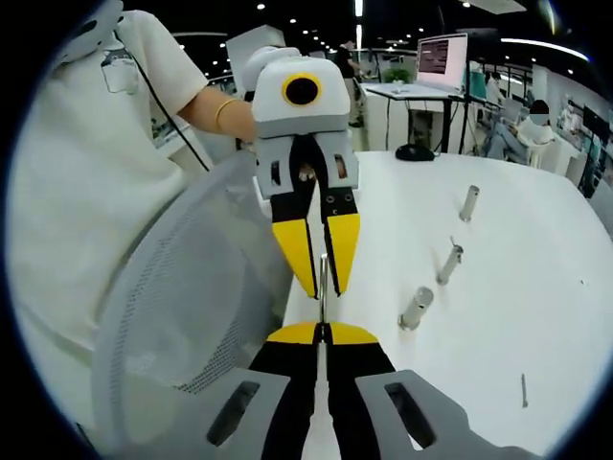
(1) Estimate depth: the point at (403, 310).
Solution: Estimated at 21.1 cm.
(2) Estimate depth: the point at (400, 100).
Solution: Estimated at 44.4 cm.
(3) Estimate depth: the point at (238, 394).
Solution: Estimated at 4.4 cm.
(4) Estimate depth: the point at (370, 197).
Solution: Estimated at 37.3 cm.
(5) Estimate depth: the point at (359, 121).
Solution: Estimated at 321.4 cm.
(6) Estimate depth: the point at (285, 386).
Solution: Estimated at 4.9 cm.
